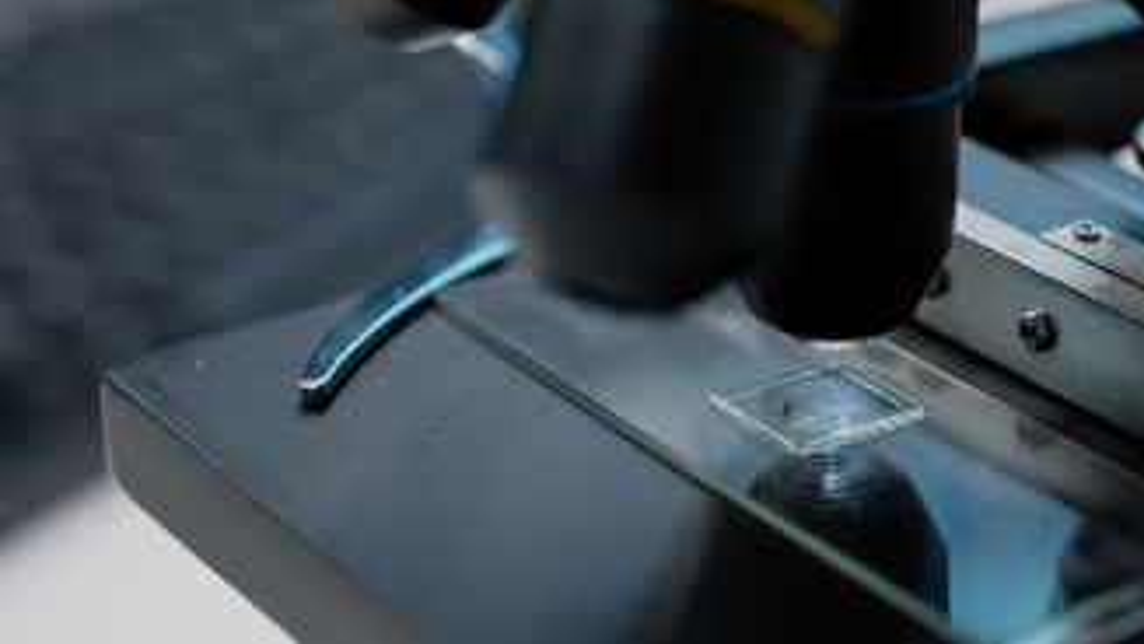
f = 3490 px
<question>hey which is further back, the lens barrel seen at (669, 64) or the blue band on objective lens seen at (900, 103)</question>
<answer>The blue band on objective lens.</answer>
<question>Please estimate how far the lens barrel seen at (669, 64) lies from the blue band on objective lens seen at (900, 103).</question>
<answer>1.7 in.</answer>
